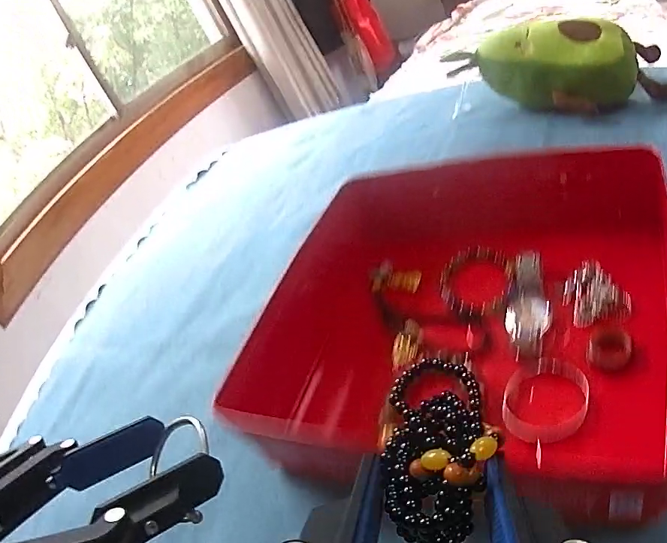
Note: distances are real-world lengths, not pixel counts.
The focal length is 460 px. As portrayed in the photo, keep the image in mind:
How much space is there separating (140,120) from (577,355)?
1660 mm

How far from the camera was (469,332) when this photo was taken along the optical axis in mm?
286

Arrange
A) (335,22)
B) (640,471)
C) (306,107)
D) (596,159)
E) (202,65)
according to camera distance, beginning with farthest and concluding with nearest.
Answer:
(335,22)
(306,107)
(202,65)
(596,159)
(640,471)

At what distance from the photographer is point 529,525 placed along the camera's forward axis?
0.240ft

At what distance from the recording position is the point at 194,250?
0.607 meters

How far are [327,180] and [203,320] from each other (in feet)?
0.728

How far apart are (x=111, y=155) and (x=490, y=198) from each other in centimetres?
146.5

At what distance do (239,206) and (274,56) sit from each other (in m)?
1.473

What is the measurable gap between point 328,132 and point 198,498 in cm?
62.7

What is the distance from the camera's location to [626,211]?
0.276 meters

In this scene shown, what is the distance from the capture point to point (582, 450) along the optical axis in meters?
0.193

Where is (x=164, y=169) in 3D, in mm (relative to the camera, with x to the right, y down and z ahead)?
(-630, -385, 1600)

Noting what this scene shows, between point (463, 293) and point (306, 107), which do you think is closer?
point (463, 293)

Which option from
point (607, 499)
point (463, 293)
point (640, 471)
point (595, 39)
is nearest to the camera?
point (640, 471)

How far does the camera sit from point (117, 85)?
152.1cm

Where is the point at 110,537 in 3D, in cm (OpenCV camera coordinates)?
(-7.2, 7.4, 11.1)

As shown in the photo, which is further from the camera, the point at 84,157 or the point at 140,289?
the point at 84,157

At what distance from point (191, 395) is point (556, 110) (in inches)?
18.46

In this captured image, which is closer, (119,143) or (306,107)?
(119,143)

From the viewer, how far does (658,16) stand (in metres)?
1.380

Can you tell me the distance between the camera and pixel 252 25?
175.5 centimetres

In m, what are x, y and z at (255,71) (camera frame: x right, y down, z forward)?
(-0.384, -0.895, 1.923)

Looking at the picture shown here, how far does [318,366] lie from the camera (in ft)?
1.082
